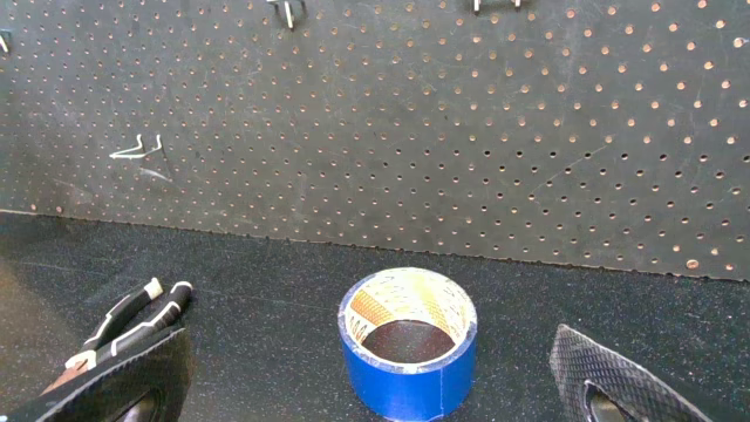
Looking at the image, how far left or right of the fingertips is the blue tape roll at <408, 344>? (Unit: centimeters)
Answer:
2.4 cm right
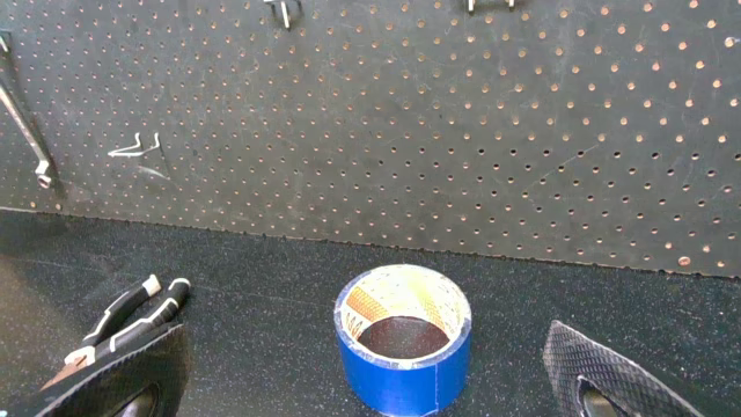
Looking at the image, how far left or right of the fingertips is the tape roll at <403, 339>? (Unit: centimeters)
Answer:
2.4 cm right
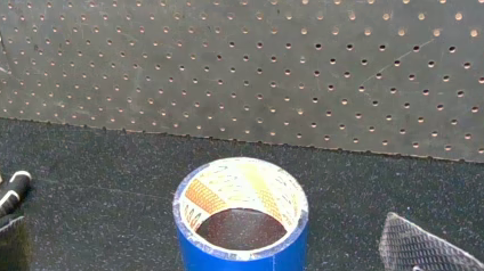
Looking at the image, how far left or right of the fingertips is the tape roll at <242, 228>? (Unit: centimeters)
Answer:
2.5 cm right
